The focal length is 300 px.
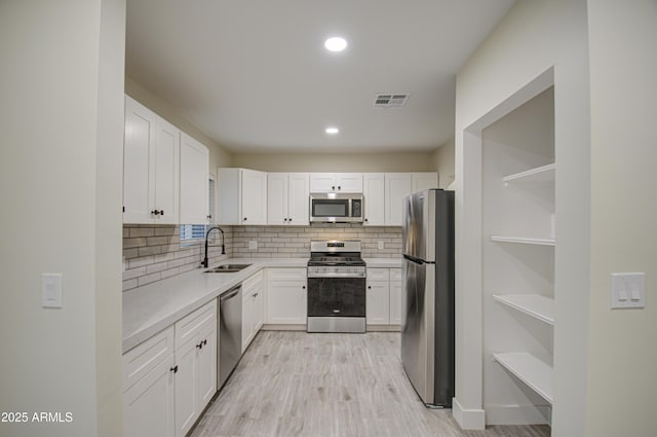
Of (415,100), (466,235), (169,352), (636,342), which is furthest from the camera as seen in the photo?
(415,100)

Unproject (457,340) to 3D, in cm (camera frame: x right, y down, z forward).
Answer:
(95, 90, 221)

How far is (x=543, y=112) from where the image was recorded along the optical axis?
82.5 inches

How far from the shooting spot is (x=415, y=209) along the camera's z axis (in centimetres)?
258

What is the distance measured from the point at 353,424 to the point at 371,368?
0.91 metres

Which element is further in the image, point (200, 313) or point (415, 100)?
point (415, 100)

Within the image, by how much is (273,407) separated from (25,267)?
194 cm

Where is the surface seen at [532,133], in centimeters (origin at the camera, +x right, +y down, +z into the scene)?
(145, -61, 212)

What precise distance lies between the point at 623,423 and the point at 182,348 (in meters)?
2.10

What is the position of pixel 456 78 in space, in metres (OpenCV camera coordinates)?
(0.98, -1.07, 2.29)

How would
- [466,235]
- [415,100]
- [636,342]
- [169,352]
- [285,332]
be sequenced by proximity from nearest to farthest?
1. [636,342]
2. [169,352]
3. [466,235]
4. [415,100]
5. [285,332]

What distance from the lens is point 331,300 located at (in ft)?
13.2

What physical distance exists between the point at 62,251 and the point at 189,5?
1.33 meters

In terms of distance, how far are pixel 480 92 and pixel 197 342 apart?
2.50 m

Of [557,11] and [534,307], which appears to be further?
[534,307]

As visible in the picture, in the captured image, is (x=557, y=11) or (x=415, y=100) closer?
(x=557, y=11)

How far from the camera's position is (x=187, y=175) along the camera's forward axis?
2.49 meters

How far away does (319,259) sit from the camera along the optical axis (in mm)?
4461

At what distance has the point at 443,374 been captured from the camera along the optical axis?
2320mm

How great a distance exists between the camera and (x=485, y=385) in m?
2.11

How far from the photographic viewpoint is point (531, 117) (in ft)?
6.93

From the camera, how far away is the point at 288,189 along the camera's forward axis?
4.51 metres

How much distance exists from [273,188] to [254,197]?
0.33m
